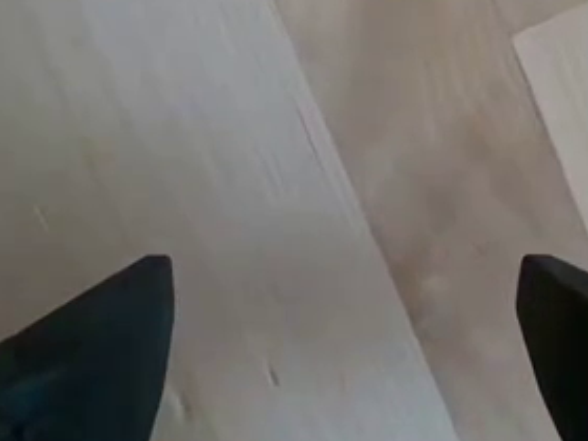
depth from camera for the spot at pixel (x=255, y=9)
14.1 cm

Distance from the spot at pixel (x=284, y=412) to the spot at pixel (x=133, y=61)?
7.9 cm

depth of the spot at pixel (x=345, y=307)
14.8 cm

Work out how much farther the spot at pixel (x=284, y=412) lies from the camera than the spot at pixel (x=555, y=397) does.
4.5 cm

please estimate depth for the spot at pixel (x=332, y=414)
14.8 cm

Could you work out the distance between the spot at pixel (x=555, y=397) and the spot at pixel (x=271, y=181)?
6.9 cm

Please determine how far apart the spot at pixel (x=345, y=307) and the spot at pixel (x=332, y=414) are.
2.3 cm

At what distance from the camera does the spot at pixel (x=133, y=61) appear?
13.6 cm

